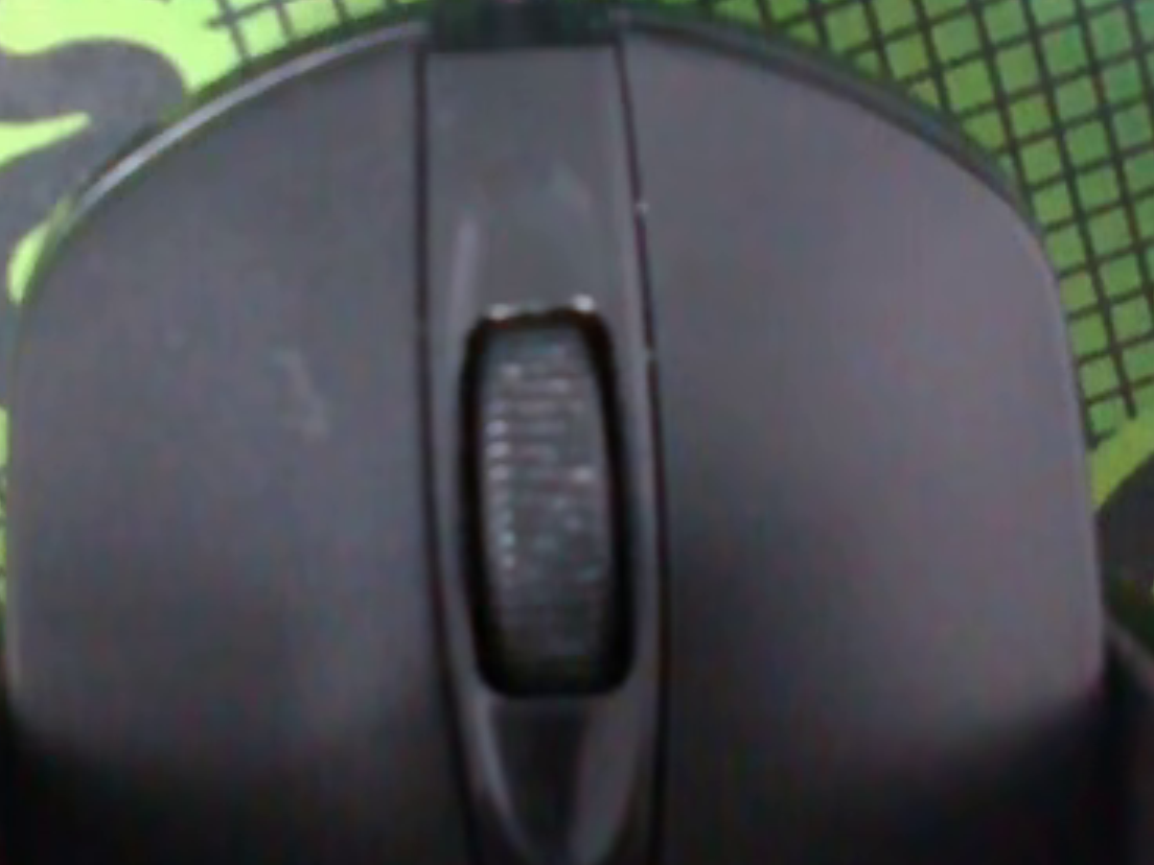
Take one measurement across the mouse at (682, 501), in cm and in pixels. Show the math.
Actual span ≈ 6.0 cm
Edges: (10, 501), (1089, 501)
Apparent span = 1089 - 10 = 1079 px
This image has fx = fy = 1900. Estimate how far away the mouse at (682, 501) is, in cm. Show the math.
Distance = focal length × actual span / apparent span = 1900 × 6.0 / 1079 = 10.6 cm
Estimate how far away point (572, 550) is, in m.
0.099
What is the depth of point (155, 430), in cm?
10.3
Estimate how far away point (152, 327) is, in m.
0.104
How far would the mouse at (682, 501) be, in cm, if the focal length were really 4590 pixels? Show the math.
Distance = focal length × actual span / apparent span = 4590 × 6.0 / 1079 = 25.5 cm
